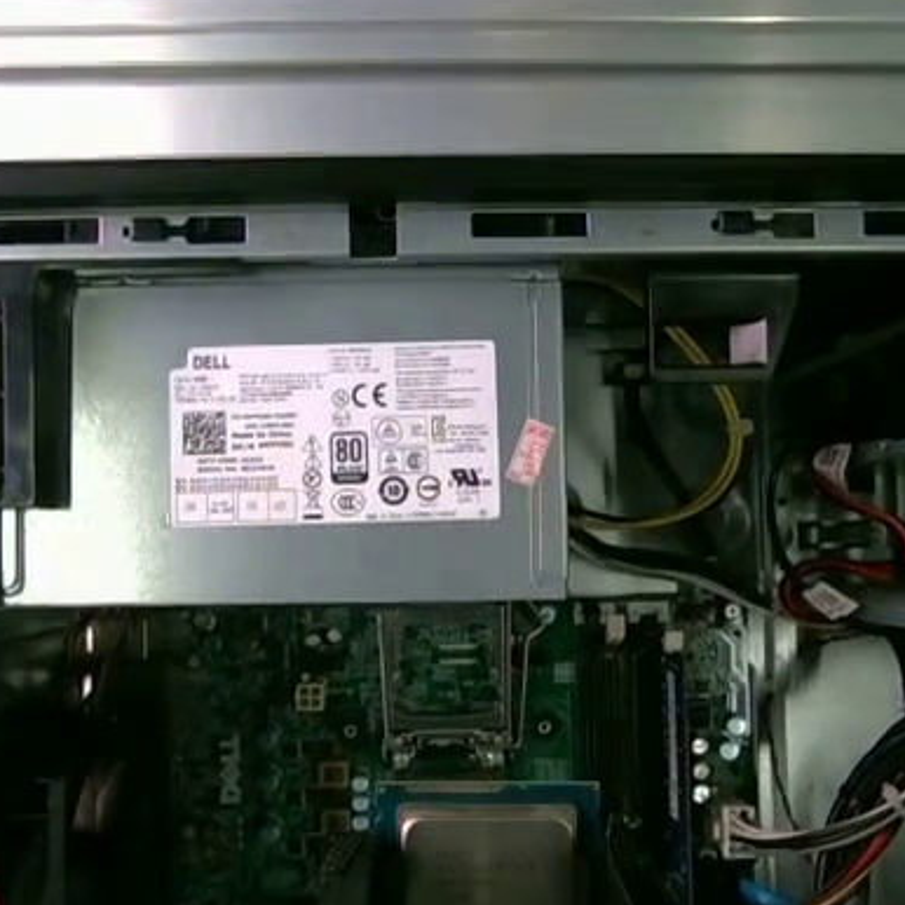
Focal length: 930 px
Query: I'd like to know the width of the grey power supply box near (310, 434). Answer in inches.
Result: 3.1 in.
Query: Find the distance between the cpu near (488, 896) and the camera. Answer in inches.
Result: 6.0 in.
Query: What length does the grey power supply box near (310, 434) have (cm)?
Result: 11.6 cm.
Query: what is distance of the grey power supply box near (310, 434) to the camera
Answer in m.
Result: 0.221 m.
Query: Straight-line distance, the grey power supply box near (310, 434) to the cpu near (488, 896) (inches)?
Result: 4.5 in.
